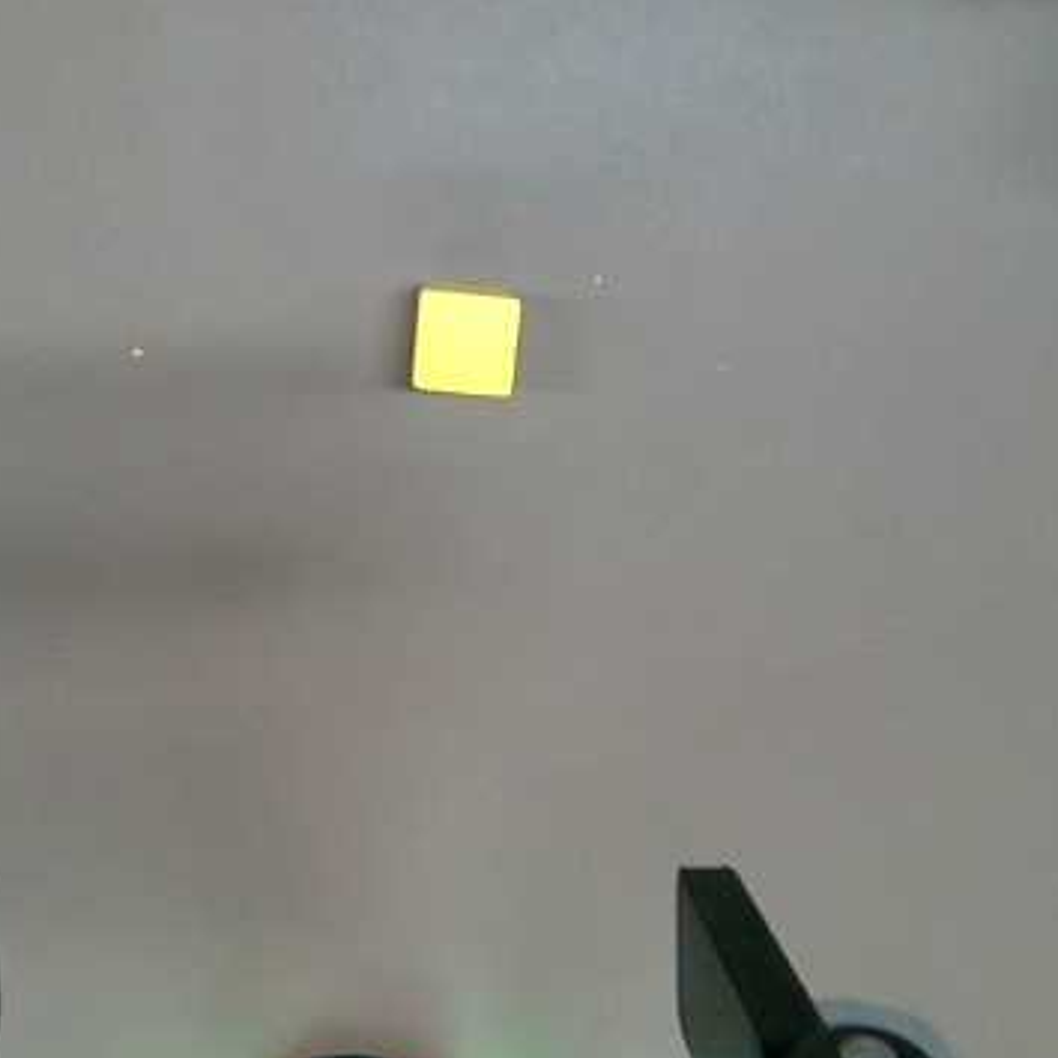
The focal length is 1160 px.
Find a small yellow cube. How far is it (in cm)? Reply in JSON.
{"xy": [470, 324], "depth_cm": 57.4}
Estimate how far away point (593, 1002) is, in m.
0.72
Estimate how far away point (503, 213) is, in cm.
60.2
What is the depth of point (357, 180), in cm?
59.7
